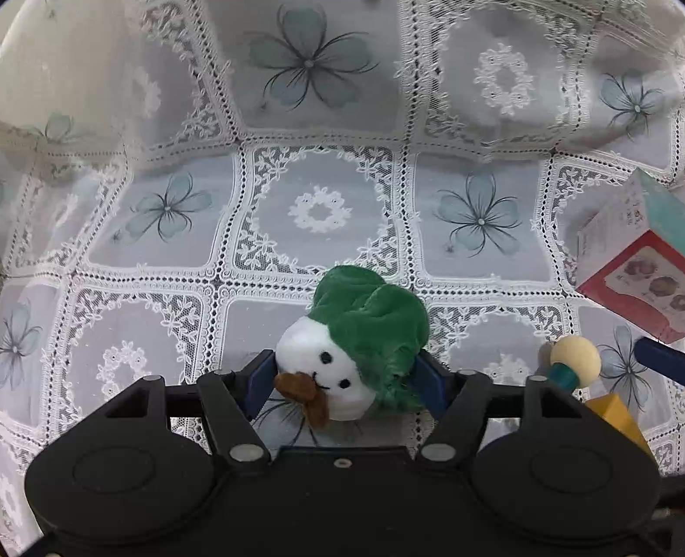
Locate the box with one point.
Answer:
(638,267)

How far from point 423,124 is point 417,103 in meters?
0.019

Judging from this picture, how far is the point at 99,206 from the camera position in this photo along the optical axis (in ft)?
0.714

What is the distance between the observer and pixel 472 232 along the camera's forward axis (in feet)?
0.748

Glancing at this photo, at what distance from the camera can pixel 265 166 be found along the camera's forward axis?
236 mm

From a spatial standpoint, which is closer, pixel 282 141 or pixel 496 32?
pixel 496 32

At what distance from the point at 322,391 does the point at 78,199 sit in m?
0.279

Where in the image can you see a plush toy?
(341, 346)

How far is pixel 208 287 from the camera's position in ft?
0.638

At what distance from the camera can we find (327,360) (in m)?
0.124

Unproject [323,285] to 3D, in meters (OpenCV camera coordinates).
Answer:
(-0.009, 0.003, 0.154)

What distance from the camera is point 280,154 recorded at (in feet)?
0.759

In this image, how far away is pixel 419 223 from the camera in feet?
0.750

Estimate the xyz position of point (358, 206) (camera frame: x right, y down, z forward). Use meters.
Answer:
(0.011, -0.053, 0.232)

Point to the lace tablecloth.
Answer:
(319, 215)

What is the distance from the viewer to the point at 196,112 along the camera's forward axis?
0.618ft

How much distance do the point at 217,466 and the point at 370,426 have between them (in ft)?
0.404

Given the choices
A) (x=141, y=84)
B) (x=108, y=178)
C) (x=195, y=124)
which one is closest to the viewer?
(x=141, y=84)

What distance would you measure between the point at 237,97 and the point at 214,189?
0.076 meters

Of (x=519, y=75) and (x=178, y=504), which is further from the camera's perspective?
(x=519, y=75)
